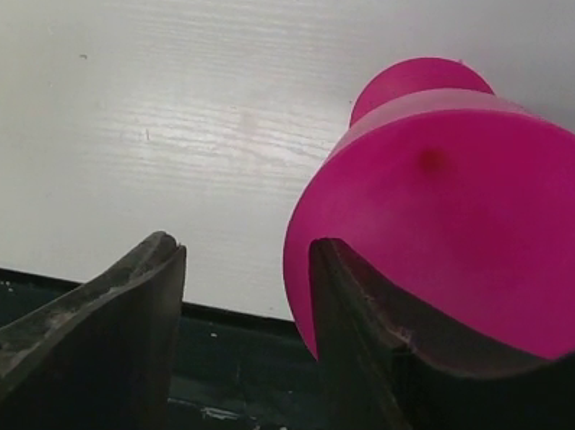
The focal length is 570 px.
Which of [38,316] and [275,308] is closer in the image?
[38,316]

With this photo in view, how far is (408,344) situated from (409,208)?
67mm

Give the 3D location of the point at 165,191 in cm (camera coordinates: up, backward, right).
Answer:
(1.4, -32.8, -7.1)

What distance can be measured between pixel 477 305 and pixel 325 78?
0.560 ft

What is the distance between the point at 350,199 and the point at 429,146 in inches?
0.91

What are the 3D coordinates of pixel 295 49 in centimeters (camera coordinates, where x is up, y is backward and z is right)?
(8.5, -28.6, 0.4)

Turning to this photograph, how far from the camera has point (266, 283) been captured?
0.34 meters

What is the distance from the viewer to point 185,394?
14.66 inches

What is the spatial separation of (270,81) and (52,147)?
0.462ft

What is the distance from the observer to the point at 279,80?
0.29 metres

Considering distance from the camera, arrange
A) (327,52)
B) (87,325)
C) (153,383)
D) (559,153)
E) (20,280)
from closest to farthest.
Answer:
(87,325) → (153,383) → (559,153) → (327,52) → (20,280)

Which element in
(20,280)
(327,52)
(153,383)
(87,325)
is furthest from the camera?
(20,280)

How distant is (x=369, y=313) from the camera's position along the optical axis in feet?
0.30

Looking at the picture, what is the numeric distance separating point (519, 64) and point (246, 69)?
0.13 m

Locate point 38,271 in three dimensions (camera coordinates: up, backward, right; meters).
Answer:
(-0.037, -0.365, -0.163)

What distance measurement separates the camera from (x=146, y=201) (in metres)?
0.33

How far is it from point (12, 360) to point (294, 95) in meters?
0.25

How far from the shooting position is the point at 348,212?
0.14 meters

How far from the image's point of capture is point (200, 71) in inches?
11.77

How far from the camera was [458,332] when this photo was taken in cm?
8.3

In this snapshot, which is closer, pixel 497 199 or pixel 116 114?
pixel 497 199

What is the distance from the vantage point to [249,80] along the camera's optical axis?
29.6 cm

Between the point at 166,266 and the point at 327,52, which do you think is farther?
the point at 327,52
